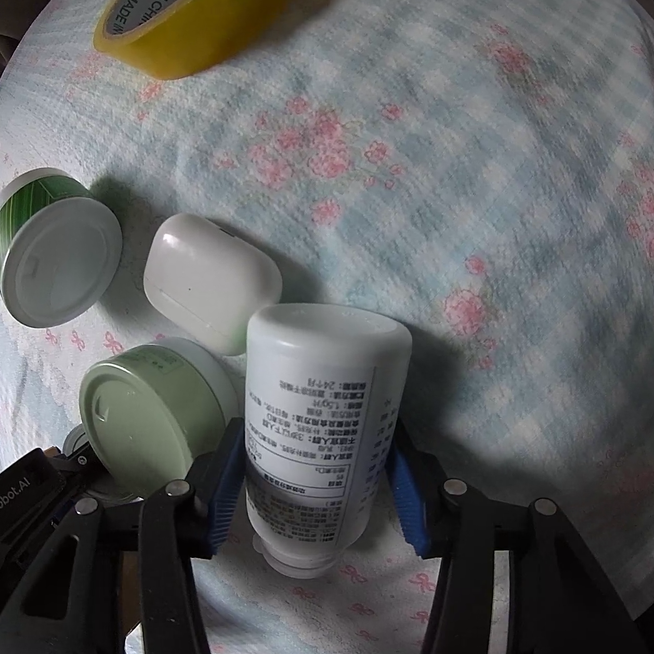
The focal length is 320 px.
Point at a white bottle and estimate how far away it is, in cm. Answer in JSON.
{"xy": [325, 368], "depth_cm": 7.2}
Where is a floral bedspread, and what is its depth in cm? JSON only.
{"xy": [501, 171], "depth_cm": 7.9}
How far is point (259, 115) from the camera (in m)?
0.099
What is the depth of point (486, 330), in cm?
9.5
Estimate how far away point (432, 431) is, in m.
0.109
